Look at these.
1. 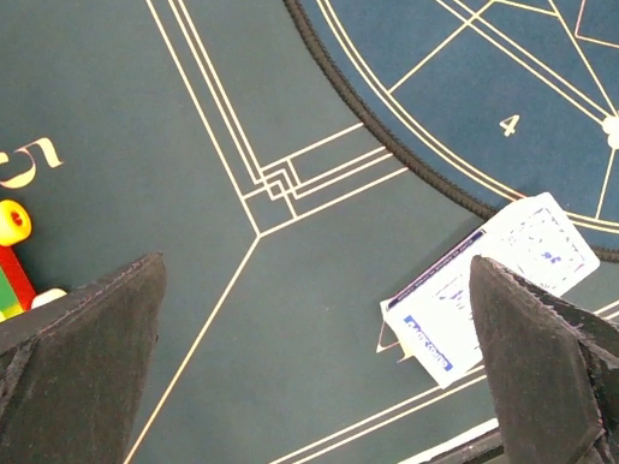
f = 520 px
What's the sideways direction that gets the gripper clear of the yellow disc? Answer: Right.
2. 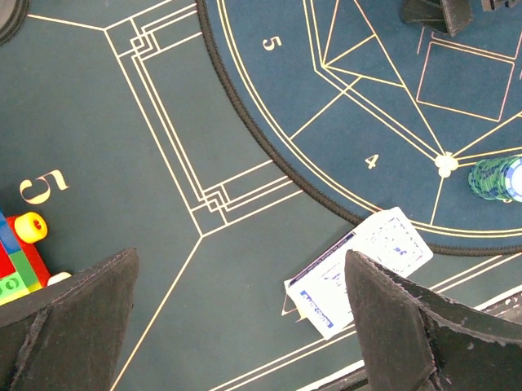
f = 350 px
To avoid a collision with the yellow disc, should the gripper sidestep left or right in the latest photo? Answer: Right.
